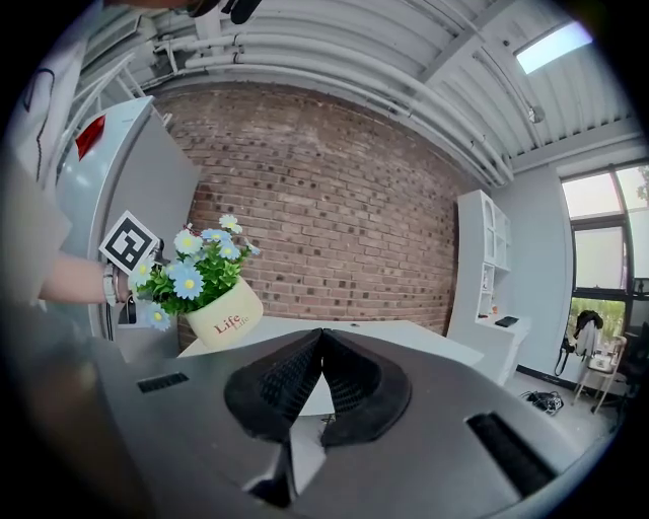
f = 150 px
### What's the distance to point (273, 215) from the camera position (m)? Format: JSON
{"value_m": 0.851}

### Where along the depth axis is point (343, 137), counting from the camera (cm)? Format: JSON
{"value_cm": 96.1}

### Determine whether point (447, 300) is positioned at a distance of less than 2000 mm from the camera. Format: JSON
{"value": true}

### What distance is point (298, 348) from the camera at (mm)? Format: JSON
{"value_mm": 79}

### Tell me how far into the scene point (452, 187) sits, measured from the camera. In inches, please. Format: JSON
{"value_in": 49.0}

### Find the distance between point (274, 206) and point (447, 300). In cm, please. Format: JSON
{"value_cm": 165.2}

